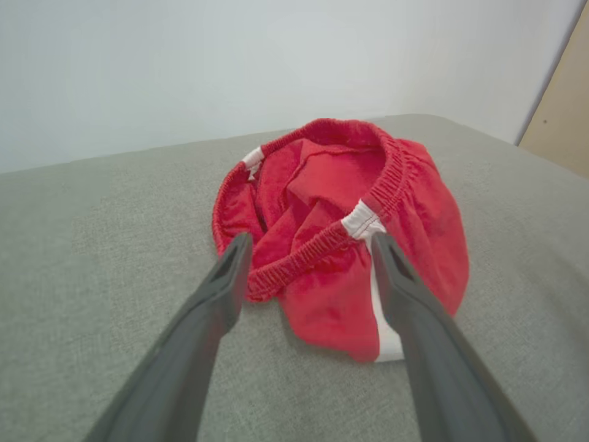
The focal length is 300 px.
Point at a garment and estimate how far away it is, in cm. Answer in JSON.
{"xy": [337, 245], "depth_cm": 17.3}
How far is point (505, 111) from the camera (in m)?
1.055
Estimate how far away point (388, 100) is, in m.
0.765
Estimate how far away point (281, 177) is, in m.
0.239
